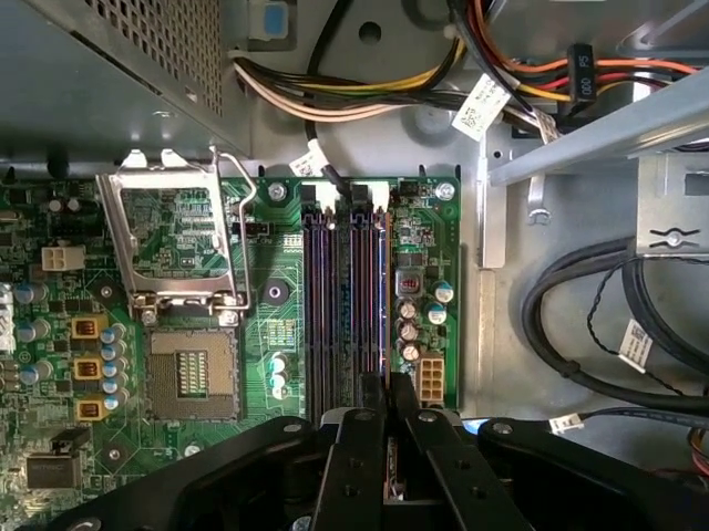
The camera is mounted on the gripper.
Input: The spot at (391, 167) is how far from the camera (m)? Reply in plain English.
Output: Estimated at 0.196 meters.
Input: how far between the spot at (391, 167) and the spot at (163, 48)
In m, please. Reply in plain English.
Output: About 0.110 meters, straight-line.
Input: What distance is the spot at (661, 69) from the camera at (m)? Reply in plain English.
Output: 0.167 meters or so.
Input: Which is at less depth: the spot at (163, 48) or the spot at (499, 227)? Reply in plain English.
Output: The spot at (163, 48), by the look of it.
